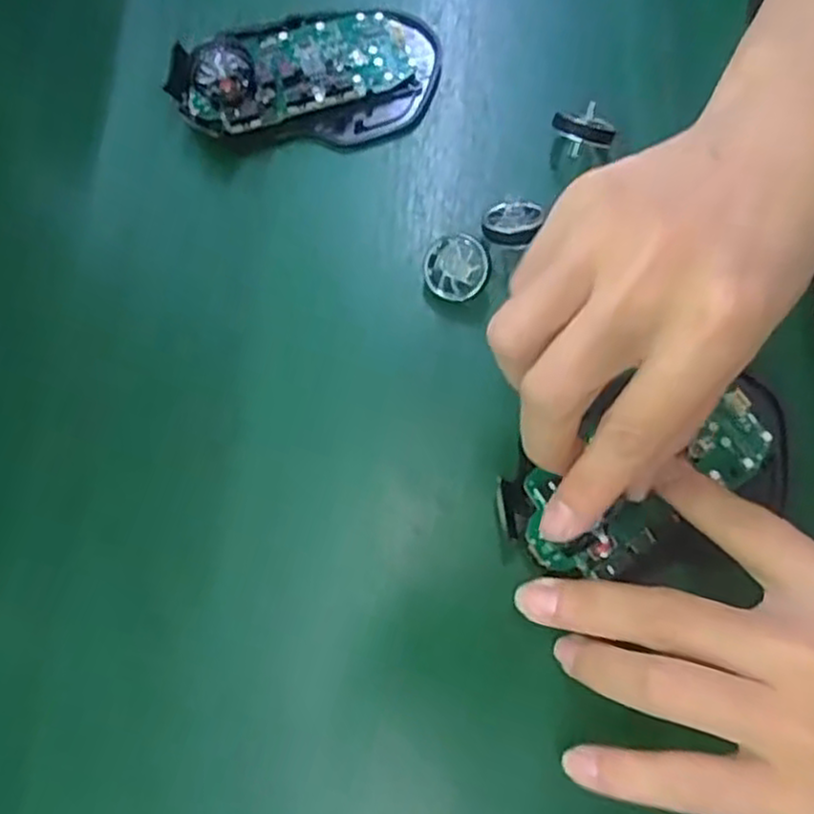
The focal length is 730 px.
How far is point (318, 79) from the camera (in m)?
0.308
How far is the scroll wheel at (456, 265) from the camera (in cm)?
28.6
